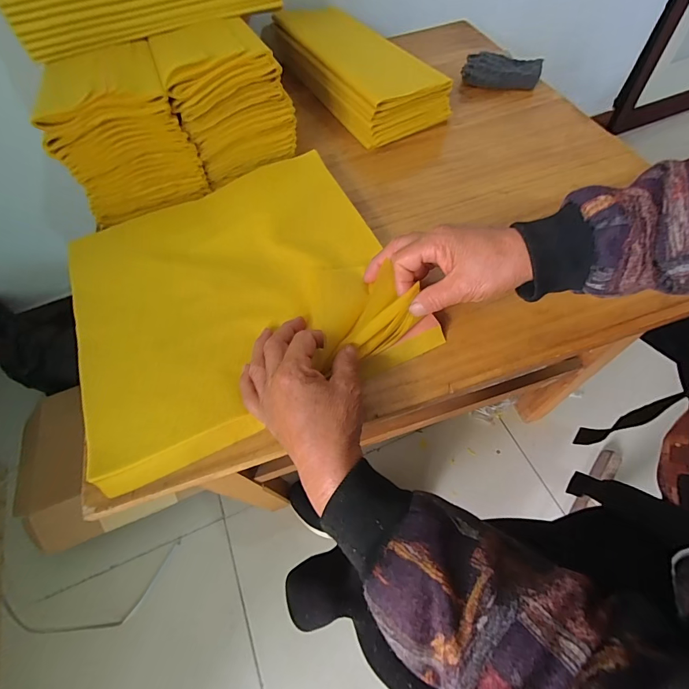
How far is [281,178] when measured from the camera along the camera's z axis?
447 mm

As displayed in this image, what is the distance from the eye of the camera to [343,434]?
250 mm

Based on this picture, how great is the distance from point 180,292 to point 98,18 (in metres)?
0.362

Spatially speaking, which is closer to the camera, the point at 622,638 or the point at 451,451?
the point at 622,638

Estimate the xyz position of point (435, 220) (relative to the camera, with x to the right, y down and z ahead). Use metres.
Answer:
(0.107, -0.146, 0.427)

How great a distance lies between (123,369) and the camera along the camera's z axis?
0.327 m

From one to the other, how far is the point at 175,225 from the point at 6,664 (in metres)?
0.860

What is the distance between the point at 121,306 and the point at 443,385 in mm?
325

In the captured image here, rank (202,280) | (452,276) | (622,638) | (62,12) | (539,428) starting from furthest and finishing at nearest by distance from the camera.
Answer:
(539,428)
(62,12)
(202,280)
(452,276)
(622,638)

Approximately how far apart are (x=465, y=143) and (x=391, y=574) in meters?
0.512

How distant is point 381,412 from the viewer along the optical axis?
31.8cm

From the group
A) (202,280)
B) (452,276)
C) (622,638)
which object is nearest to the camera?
(622,638)

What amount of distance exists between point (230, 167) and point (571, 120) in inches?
18.33

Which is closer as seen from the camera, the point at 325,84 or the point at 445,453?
the point at 325,84

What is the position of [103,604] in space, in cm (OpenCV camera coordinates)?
(-44.0, 47.5, 66.3)

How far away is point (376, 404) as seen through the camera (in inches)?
12.65

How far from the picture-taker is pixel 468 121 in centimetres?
52.0

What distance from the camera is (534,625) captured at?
0.656 ft

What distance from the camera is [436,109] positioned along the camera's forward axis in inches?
19.33

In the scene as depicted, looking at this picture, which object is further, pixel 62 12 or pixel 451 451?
pixel 451 451

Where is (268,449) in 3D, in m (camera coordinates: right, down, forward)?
(-0.065, 0.089, 0.310)

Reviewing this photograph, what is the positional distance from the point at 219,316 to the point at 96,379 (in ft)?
0.392

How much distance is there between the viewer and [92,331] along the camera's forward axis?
13.95 inches
